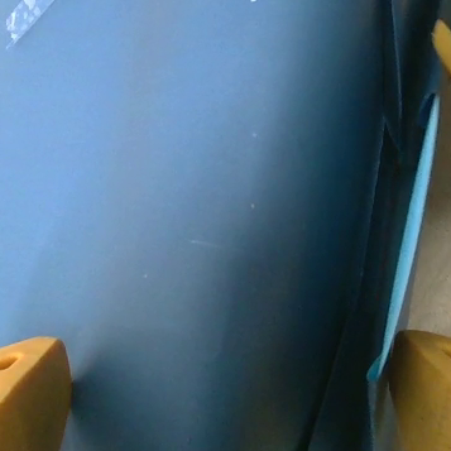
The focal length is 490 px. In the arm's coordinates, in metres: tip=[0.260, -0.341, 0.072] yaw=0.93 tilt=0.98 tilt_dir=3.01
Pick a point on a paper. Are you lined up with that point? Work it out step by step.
Paper: pixel (152, 167)
Going straight down, the gripper lands at: (226, 355)
Gap right in the image ≈ -0.006 m
Gap up in the image ≈ 0.035 m
Image right, in the arm's axes = (cos(yaw), sin(yaw)) = (cos(0.93), sin(0.93)) = (0.598, 0.802)
Image up, in the arm's axes = (-sin(yaw), cos(yaw)) = (-0.802, 0.598)
Move = gap right × image right + gap up × image up = -0.006 × (0.598, 0.802) + 0.035 × (-0.802, 0.598) = (-0.032, 0.016) m
Target = tip + move = (0.260, -0.341) + (-0.032, 0.016) = (0.228, -0.325) m
Length of the move = √((-0.032)² + 0.016²) = 0.036 m
Lined up (within 0.02 m)? 0.036 ≥ 0.02, so no
